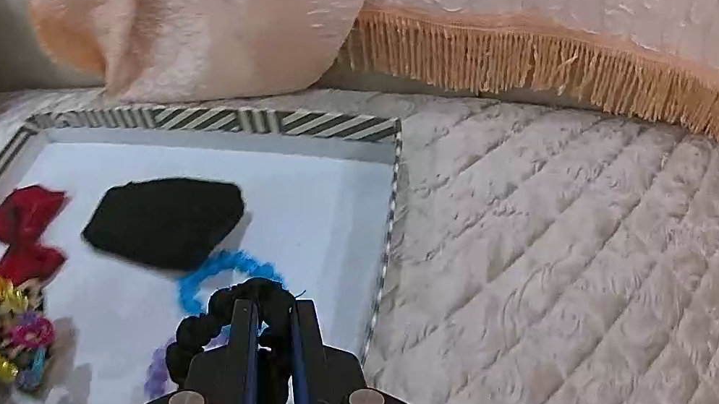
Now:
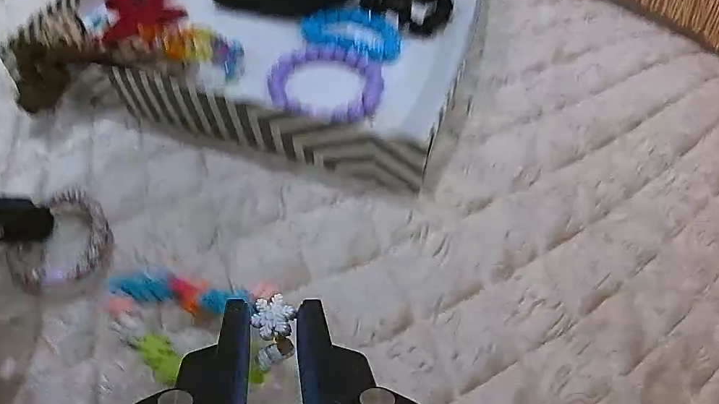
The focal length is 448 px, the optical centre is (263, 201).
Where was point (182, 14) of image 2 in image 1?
[60, 260]
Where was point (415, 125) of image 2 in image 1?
out of view
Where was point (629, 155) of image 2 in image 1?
[576, 403]
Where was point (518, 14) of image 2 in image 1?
[446, 192]
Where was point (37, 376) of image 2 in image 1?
out of view
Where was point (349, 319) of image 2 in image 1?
out of view
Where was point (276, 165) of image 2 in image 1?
out of view
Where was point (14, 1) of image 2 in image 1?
out of view
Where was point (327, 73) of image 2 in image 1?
hidden
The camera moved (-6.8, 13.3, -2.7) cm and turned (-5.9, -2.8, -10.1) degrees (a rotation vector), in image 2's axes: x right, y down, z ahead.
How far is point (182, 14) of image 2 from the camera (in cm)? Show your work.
Same point in image 1: (60, 260)
Lens distortion: too large to triangulate
Depth ≈ 32.6 cm
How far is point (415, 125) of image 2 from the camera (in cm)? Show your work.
Same point in image 1: out of view, so can't triangulate
Depth ≈ 22.4 cm
